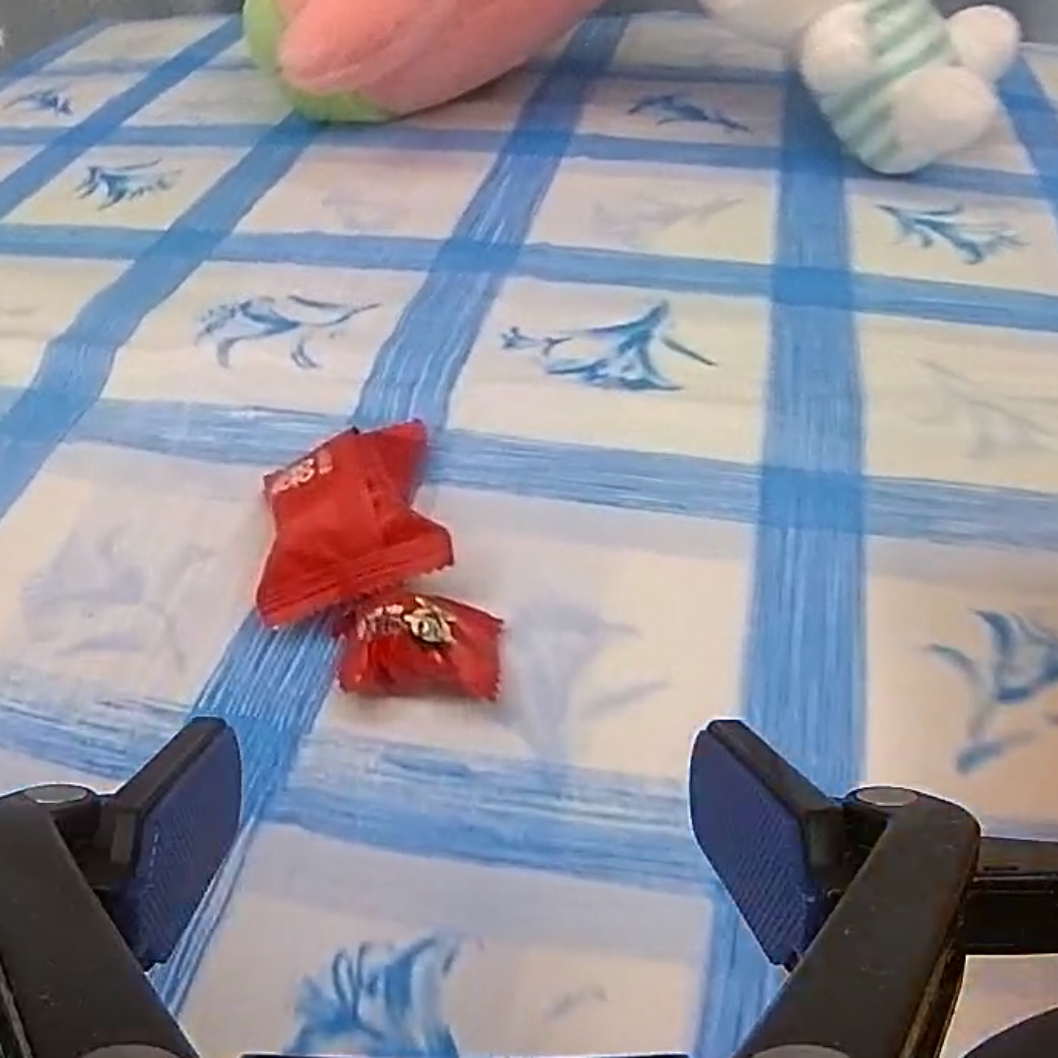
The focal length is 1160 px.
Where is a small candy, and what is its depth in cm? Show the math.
Position in the image: (409, 642)
Endpoints: (343, 640), (498, 649)
Size in the image = √((498 − 343)² + (649 − 640)²) = 155 px
Actual size ≈ 3.4 cm
Distance = focal length × actual size / size in the image = 1160 × 3.4 / 155 = 25.4 cm
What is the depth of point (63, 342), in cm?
37.8
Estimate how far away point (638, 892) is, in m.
0.21
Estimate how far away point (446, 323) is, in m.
0.36
